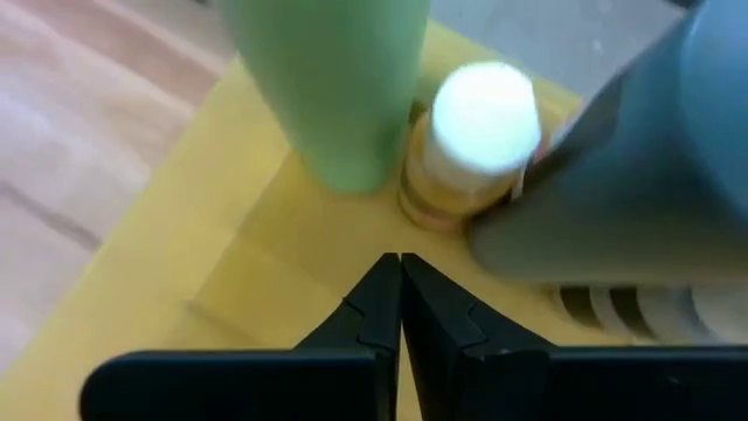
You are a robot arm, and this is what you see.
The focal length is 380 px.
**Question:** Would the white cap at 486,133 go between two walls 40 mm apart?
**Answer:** yep

